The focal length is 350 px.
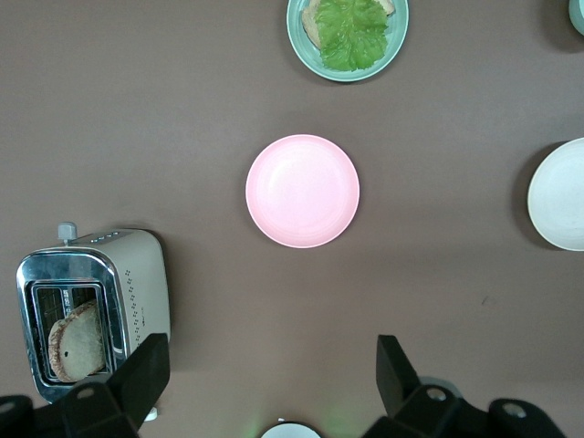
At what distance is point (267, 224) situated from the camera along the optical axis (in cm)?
63.7

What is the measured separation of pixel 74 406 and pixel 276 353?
2.055ft

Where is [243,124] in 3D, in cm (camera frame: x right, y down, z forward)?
(-9.2, -17.5, 62.8)

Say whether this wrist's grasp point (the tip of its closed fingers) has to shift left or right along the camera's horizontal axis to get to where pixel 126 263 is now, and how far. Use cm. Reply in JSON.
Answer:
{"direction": "left", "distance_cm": 25.0}

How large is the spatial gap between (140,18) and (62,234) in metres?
0.39

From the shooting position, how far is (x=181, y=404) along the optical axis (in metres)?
0.71

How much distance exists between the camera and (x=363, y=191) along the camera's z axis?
640 mm

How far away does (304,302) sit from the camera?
2.210 ft

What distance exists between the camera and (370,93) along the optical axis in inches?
24.14

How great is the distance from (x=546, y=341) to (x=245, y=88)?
0.73 metres

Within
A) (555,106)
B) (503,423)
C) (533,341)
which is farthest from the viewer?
(533,341)

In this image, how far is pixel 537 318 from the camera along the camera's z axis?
0.66 meters

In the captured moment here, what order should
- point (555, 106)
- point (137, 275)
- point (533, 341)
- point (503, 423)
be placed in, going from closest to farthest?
point (503, 423), point (137, 275), point (555, 106), point (533, 341)

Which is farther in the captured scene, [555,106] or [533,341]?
[533,341]

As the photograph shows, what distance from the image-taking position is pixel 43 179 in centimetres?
65.1

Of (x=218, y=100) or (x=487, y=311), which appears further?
(x=487, y=311)

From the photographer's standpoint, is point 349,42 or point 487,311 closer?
point 349,42

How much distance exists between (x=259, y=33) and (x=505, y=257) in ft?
1.95

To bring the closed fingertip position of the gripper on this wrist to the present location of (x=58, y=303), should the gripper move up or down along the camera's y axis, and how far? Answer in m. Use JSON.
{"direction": "down", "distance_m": 0.060}

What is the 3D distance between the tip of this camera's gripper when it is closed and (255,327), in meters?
0.54

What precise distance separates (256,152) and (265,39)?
0.631 ft

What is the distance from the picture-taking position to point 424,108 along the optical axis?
2.012 feet

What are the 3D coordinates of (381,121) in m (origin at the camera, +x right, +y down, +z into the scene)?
(0.153, -0.178, 0.620)

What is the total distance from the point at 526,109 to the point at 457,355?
0.47m

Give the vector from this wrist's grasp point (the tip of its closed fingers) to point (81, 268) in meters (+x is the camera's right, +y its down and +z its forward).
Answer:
(-0.296, 0.004, 0.340)

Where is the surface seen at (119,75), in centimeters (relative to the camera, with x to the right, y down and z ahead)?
(-30.9, -26.1, 62.0)

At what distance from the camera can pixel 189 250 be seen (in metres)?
0.67
